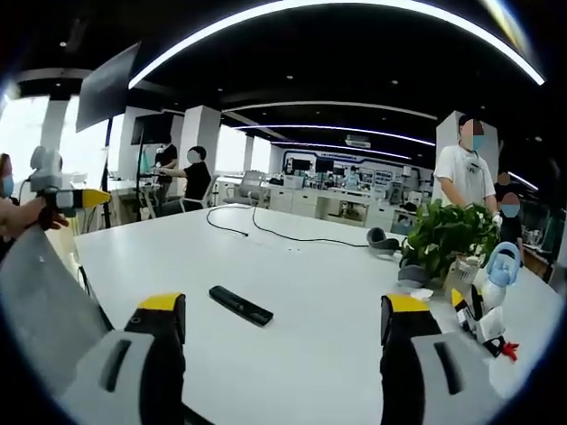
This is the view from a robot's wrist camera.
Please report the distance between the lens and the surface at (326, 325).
Roughly 32.2 cm.

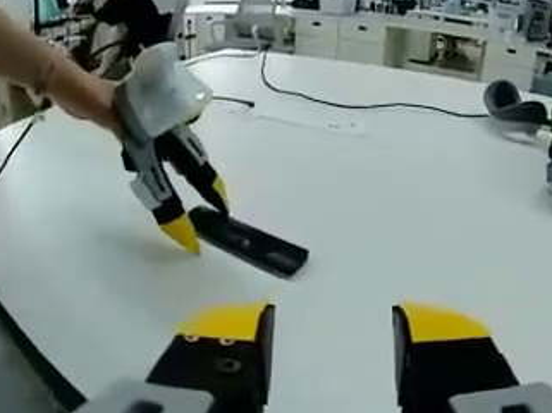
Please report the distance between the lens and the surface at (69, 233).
Roughly 40.1 cm.

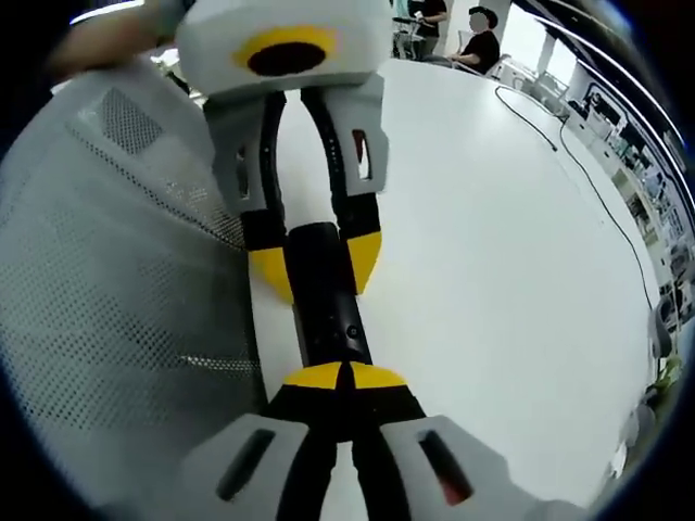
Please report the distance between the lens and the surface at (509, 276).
Roughly 16.9 cm.

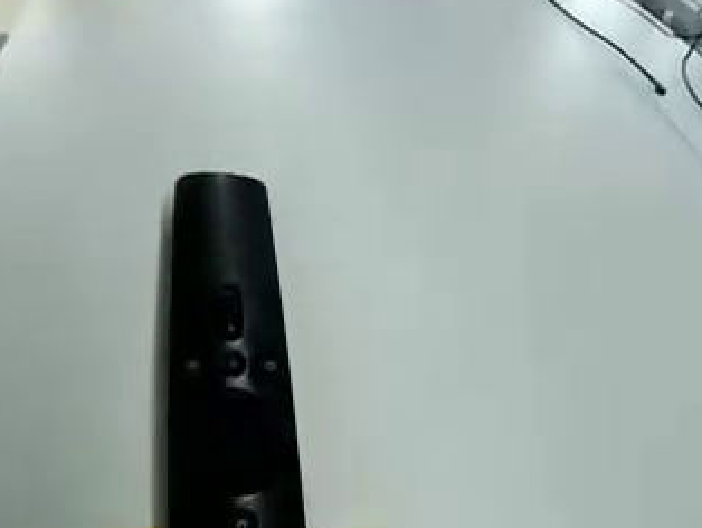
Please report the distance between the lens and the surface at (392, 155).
Roughly 23.2 cm.

